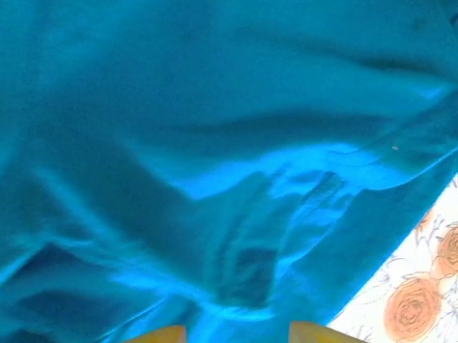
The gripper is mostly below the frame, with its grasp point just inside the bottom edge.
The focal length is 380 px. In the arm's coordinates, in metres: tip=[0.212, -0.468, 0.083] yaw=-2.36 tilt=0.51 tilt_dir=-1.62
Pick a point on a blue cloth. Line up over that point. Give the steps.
Blue cloth: at (201, 151)
Spot straight below the gripper: (193, 292)
Gap right in the picture ≈ 0.005 m
Gap up in the picture ≈ 0.048 m
Picture right, in the arm's axes = (cos(yaw), sin(yaw)) = (cos(-2.36), sin(-2.36)) = (-0.710, -0.704)
Picture up, in the arm's axes = (-sin(yaw), cos(yaw)) = (0.704, -0.710)
Move = gap right * picture right + gap up * picture up = 0.005 * (-0.710, -0.704) + 0.048 * (0.704, -0.710) = (0.030, -0.038) m
New position = tip + move = (0.212, -0.468) + (0.030, -0.038) = (0.242, -0.506) m
Length of the move = sqrt(0.030^2 + (-0.038)^2) = 0.048 m
Lined up before moving (within 0.02 m)? 0.048 >= 0.02, so no
